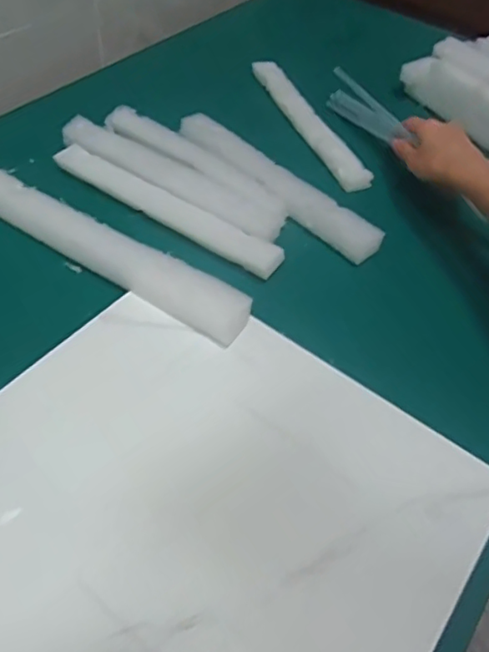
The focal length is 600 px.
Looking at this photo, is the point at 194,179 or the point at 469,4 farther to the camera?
the point at 469,4

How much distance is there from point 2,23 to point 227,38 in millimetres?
279

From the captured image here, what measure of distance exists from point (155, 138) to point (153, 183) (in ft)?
0.187

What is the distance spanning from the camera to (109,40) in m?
0.760

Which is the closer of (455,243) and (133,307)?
(133,307)

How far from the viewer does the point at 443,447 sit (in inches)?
15.72

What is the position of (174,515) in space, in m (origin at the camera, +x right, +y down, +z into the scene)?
(-0.041, 0.111, 0.364)

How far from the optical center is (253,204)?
520 mm

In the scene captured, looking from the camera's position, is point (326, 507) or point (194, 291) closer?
point (326, 507)

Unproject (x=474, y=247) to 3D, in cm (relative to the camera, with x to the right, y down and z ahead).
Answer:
(21.0, -7.2, 54.2)

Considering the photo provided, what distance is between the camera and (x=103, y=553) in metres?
0.347

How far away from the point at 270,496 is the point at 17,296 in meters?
0.253

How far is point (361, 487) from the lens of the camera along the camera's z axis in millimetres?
376

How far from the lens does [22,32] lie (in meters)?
0.656

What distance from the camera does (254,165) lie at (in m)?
0.562

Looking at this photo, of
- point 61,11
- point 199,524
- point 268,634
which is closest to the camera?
point 268,634

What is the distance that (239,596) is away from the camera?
1.098 feet

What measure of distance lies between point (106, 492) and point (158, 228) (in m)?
0.240

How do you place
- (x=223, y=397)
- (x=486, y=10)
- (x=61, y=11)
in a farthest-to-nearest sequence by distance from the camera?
(x=486, y=10), (x=61, y=11), (x=223, y=397)

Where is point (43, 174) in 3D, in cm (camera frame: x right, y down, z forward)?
(-18.8, -14.2, 56.1)

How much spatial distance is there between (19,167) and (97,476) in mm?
335

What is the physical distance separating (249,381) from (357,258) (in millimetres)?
156

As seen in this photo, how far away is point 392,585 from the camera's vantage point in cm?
34.0
